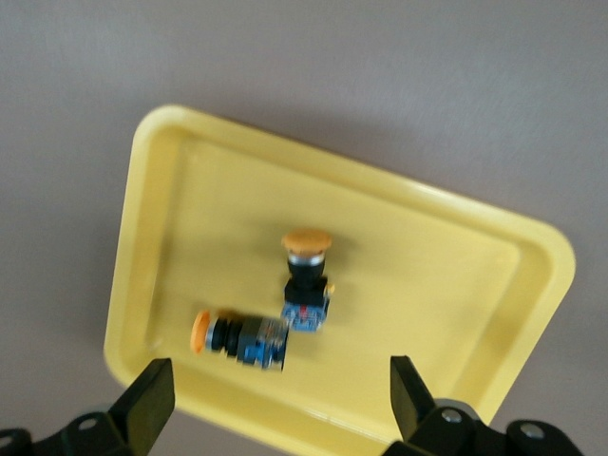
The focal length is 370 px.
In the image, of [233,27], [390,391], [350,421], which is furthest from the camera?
[350,421]

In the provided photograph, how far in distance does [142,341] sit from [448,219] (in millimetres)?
300

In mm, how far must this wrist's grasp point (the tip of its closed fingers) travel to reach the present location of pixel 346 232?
150

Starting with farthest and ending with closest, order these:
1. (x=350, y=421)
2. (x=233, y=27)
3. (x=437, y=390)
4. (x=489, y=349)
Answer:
(x=350, y=421), (x=437, y=390), (x=489, y=349), (x=233, y=27)

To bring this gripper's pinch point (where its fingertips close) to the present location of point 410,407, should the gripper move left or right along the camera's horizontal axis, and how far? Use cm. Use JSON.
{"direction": "right", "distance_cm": 4.4}

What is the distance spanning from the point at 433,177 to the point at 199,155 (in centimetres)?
18.5

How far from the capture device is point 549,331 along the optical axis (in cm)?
28.7

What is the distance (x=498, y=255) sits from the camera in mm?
278

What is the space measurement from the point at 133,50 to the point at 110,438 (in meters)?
0.285

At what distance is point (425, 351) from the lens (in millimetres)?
311

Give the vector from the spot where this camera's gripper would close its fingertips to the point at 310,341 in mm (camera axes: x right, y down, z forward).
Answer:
(14, 41, 165)

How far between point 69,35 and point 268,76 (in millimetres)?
167

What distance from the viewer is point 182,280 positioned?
0.334 metres

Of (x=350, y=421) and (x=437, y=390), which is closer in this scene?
(x=437, y=390)

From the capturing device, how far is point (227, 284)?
32.8cm

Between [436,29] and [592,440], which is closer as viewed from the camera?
[436,29]

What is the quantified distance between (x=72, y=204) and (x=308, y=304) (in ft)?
0.768

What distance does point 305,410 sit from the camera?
1.143ft

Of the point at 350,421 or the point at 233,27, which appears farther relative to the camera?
the point at 350,421

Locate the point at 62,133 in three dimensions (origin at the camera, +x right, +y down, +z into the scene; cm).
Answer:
(-21.2, -8.3, 31.6)

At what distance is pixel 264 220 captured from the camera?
0.305m

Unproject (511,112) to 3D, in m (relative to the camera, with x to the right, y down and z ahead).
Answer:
(0.141, -0.081, 0.251)

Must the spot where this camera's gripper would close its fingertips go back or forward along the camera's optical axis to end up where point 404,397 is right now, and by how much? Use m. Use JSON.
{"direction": "back", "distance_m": 0.039}

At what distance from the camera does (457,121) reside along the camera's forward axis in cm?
25.8

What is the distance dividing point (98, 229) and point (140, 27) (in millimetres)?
177

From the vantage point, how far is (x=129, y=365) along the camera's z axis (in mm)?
343

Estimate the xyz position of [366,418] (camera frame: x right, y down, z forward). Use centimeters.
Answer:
(5.6, 17.6, 34.0)
